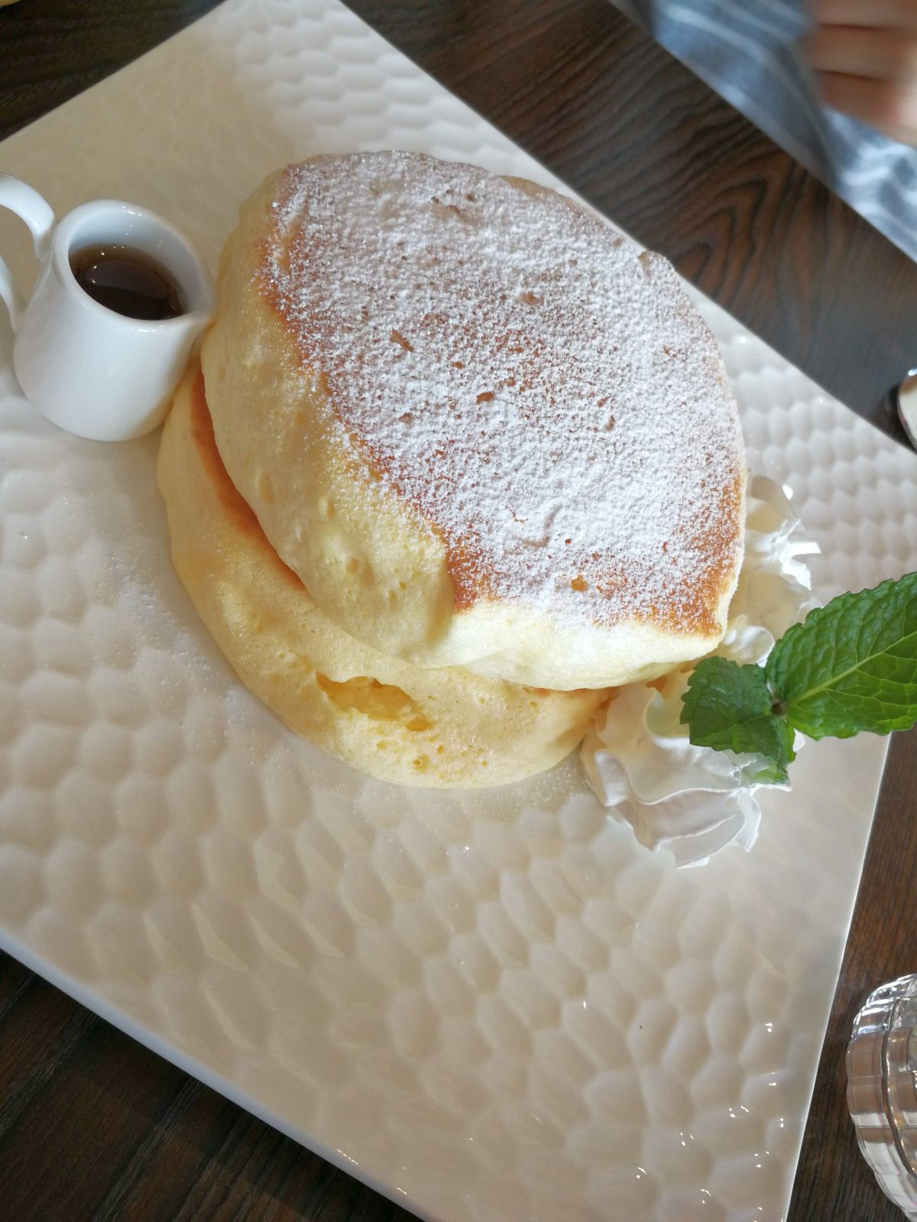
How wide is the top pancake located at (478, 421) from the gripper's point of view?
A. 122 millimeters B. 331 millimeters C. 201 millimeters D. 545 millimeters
A
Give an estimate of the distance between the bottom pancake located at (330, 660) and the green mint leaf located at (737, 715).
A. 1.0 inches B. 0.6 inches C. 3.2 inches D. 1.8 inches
C
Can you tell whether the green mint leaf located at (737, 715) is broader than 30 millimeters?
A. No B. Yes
A
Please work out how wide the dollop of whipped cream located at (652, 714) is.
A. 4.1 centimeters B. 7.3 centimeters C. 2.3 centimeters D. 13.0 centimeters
A
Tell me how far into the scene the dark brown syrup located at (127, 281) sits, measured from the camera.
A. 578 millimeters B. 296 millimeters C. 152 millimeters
B
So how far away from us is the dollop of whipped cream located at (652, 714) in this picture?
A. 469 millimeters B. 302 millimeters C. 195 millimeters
B
